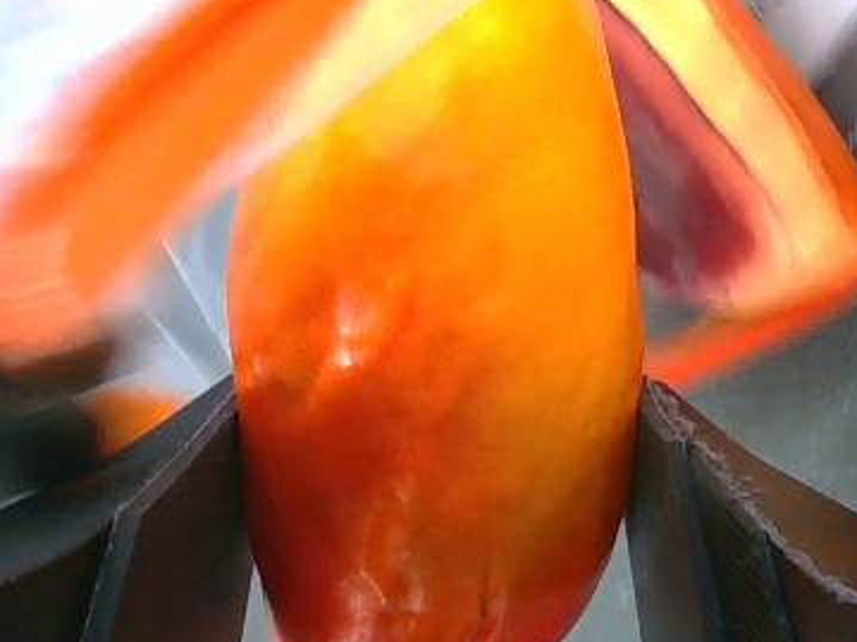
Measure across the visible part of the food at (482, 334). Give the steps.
Physical size ≈ 5.1 cm
Edge pixels: (235, 357), (639, 321)
Size in pixels = √((639 - 235)² + (357 - 321)²) = 406 px
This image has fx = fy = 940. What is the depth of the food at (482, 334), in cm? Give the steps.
Distance = focal length · physical size / size in pixels = 940 · 5.1 / 406 = 11.8 cm
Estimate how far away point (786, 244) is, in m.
0.181
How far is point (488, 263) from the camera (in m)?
0.108
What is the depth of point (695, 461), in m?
0.105
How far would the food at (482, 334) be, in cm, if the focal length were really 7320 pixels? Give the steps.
Distance = focal length · physical size / size in pixels = 7320 · 5.1 / 406 = 92.0 cm
